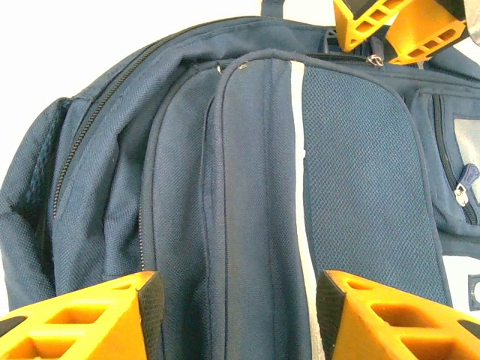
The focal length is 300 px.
> My fingers vs the bag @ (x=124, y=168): how far apart, left to right?
5.5 cm to the left.
> To aim the TCP right at the bag, is that up or down in the image?
Up.
> How far forward along the gripper's pointing direction does the bag sit relative to the gripper's fingertips?
5.6 cm.
